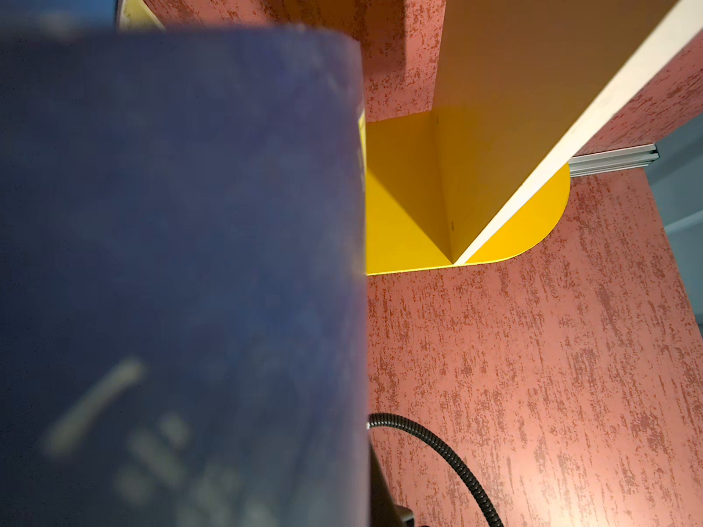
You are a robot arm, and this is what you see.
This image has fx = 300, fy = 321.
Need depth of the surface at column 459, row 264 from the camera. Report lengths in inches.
Its depth is about 14.4 inches.
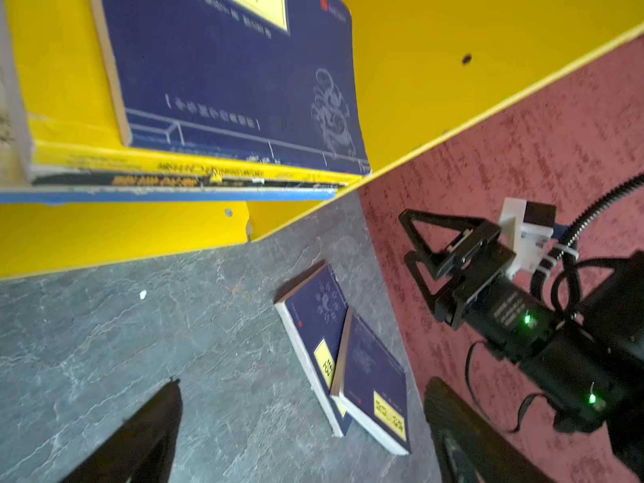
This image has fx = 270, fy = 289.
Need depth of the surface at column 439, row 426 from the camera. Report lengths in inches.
Its depth is about 3.5 inches.
